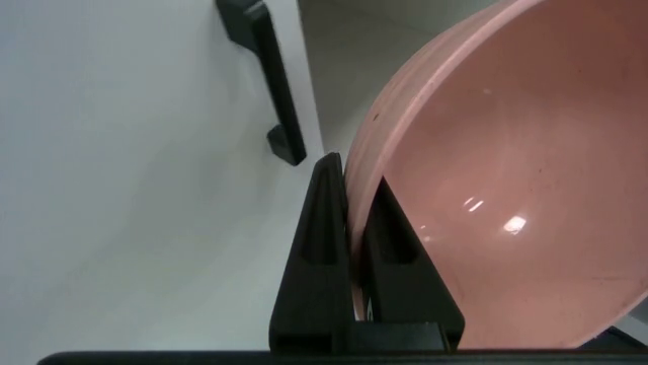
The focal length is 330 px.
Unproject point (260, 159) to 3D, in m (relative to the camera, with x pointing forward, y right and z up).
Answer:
(0.181, -0.035, 0.016)

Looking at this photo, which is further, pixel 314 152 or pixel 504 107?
pixel 314 152

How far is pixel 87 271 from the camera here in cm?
13.2

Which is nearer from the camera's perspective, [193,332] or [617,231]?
[617,231]

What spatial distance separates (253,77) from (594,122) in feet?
0.497

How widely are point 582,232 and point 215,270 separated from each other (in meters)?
0.199

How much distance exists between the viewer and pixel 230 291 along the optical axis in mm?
229

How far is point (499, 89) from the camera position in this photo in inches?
5.46

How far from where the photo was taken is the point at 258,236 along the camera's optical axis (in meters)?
0.222

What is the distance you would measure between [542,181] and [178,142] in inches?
6.78

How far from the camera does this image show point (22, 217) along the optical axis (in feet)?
0.338

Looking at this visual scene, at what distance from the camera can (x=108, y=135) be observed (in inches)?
4.36

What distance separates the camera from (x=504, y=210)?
17.1 cm

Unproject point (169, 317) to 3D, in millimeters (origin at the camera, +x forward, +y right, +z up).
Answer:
(190, -90, -75)

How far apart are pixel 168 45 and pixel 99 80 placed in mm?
25

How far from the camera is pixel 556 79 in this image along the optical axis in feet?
0.440

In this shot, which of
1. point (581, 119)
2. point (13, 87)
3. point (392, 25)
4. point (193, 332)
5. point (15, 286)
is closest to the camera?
point (13, 87)
